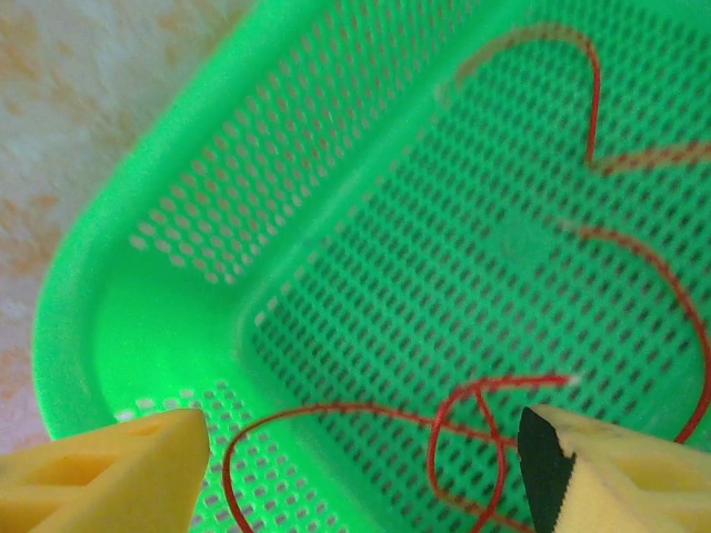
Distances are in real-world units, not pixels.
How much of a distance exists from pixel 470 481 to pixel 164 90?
23.3cm

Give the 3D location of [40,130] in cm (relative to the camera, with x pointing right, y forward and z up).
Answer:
(-12.8, 17.9, 5.7)

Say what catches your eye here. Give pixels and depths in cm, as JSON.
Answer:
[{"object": "green basket", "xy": [167, 322], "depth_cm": 21.4}]

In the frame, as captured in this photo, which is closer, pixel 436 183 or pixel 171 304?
pixel 171 304

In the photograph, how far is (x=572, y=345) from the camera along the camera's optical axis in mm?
202

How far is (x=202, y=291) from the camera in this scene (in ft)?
0.762

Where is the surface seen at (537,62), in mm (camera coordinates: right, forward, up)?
(103, 238, 113)

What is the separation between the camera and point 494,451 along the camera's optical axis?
0.201 metres

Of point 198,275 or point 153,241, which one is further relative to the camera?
point 198,275

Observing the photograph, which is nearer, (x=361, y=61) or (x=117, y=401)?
(x=117, y=401)

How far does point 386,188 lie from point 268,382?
5.02 inches

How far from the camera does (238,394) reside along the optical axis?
0.232m

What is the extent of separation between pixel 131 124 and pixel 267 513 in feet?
0.611

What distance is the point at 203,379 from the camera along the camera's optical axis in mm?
225

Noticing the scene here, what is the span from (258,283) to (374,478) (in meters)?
0.122

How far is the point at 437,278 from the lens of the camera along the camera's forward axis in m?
0.228

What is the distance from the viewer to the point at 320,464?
221 mm

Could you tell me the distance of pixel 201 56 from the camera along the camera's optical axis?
20.9cm
